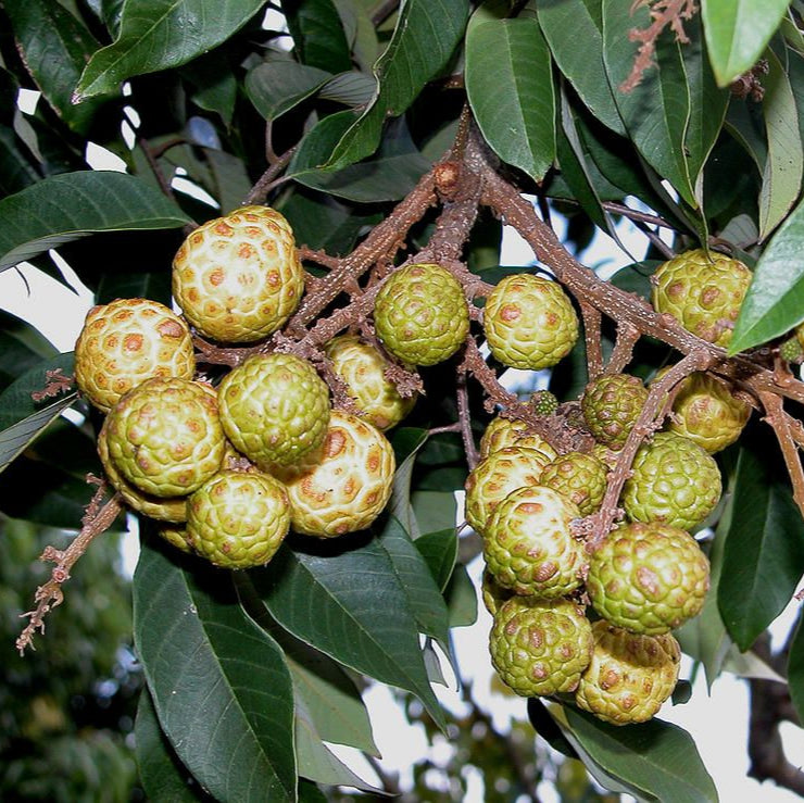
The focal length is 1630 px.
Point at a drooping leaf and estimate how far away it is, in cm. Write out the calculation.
Position in the image: (350, 610)
Edge pixels: (278, 551), (441, 712)
Apparent size = √((441 - 278)² + (712 - 551)²) = 229 px
Actual size ≈ 4.9 cm
Distance from the camera = focal length × actual size / apparent size = 1630 × 4.9 / 229 = 34.9 cm
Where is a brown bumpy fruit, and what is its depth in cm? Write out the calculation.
Position in the image: (239, 275)
Edge pixels: (203, 334), (278, 212)
Apparent size = √((278 - 203)² + (334 - 212)²) = 143 px
Actual size ≈ 2.8 cm
Distance from the camera = focal length × actual size / apparent size = 1630 × 2.8 / 143 = 31.9 cm
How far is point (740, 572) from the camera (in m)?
0.400
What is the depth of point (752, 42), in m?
0.238
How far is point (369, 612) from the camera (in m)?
0.345
